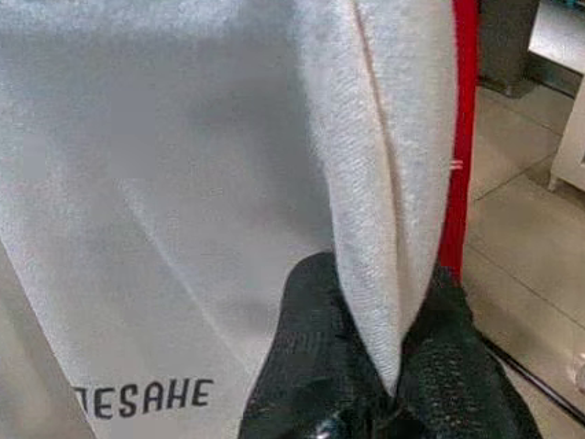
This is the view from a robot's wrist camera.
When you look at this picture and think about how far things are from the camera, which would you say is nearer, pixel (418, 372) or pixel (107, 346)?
pixel (418, 372)
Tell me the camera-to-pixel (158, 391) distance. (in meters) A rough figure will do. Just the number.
0.18
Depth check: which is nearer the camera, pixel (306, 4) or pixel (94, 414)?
pixel (306, 4)
